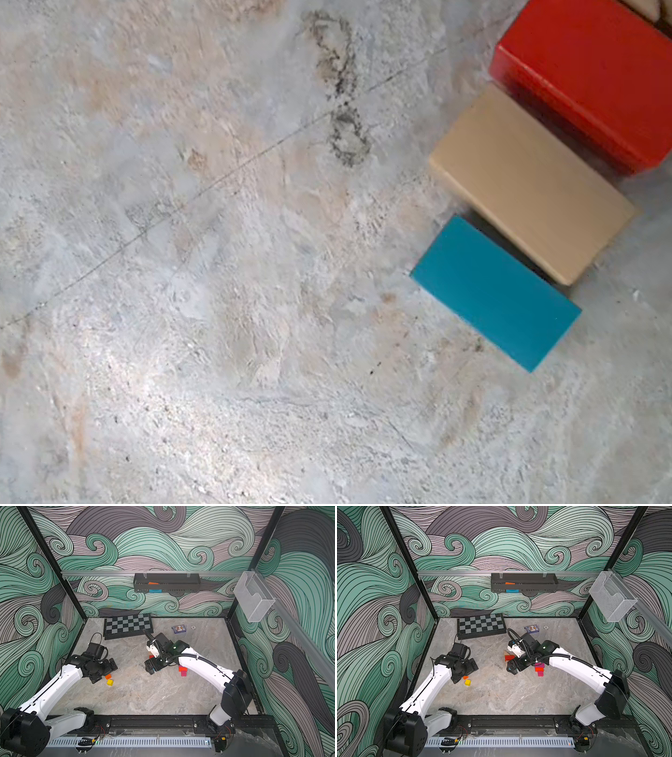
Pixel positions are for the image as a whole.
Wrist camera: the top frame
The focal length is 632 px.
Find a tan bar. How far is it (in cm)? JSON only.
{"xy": [528, 184], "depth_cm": 19.9}
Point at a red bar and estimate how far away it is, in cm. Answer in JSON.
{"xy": [606, 62], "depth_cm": 19.4}
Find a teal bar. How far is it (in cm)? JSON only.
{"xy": [493, 289], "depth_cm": 20.9}
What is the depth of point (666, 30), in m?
0.197
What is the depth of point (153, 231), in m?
0.261
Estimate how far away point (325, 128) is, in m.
0.242
